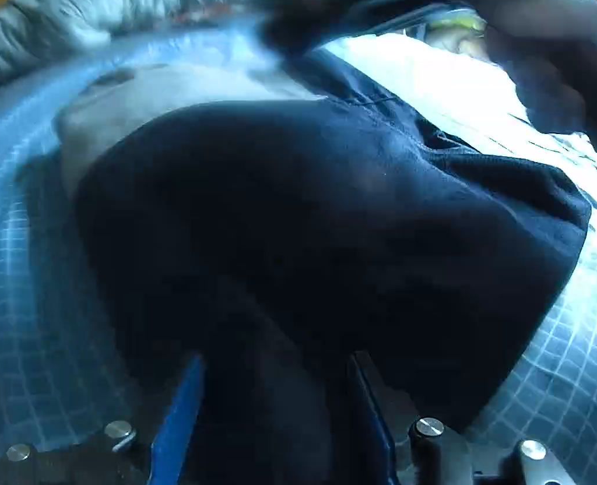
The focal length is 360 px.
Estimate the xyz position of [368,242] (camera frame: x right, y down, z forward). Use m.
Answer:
(0.025, 0.000, 0.126)

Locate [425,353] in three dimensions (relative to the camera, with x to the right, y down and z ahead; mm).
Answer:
(46, 39, 119)

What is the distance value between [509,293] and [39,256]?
23.2 cm

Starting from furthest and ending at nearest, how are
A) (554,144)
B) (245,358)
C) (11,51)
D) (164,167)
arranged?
(11,51)
(554,144)
(164,167)
(245,358)

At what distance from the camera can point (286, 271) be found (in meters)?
0.129

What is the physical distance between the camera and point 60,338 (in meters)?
0.128

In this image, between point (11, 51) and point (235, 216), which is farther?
point (11, 51)

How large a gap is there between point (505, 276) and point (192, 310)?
0.117m

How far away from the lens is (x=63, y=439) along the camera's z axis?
0.093m

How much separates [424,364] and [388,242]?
46mm

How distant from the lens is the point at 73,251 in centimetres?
17.0

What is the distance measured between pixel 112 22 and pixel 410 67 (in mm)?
826

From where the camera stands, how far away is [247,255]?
5.26 inches

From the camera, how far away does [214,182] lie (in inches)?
5.54

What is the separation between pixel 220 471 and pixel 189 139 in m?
0.132

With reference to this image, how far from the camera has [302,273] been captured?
12.8cm

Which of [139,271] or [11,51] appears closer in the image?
[139,271]

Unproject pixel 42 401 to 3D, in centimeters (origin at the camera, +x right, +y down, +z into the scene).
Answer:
(-10.0, 6.1, 10.4)

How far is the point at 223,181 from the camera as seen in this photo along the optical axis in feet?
0.459

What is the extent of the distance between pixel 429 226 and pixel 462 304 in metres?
0.031

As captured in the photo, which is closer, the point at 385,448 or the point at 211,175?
the point at 385,448

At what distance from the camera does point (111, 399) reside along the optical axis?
0.113 metres

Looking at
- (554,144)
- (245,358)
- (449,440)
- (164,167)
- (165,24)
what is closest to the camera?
(449,440)
